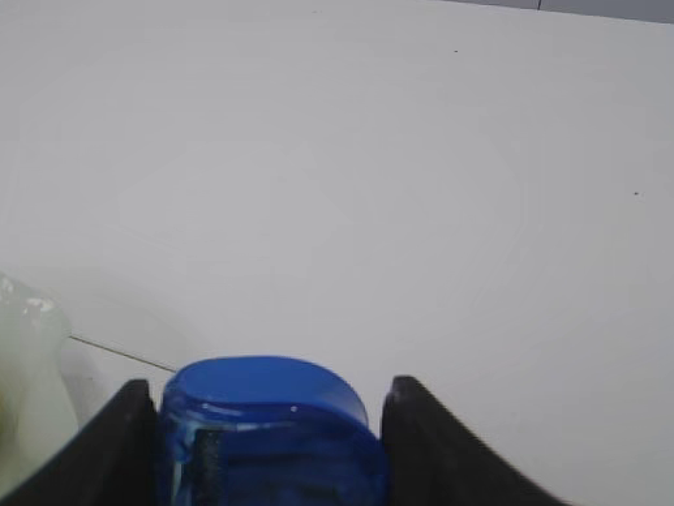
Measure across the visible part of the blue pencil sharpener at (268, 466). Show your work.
Actual size ≈ 3.9 cm
Opposite edges: (158, 472), (385, 461)
Size in the image = √((385 − 158)² + (472 − 461)²) = 227 px
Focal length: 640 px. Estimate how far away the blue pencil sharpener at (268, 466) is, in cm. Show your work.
Depth = focal length × actual size / size in the image = 640 × 3.9 / 227 = 11.0 cm
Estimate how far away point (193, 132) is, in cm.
53.3
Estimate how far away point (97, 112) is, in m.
0.566
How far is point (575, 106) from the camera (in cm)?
52.8
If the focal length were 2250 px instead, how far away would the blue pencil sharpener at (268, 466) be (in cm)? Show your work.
Depth = focal length × actual size / size in the image = 2250 × 3.9 / 227 = 38.7 cm
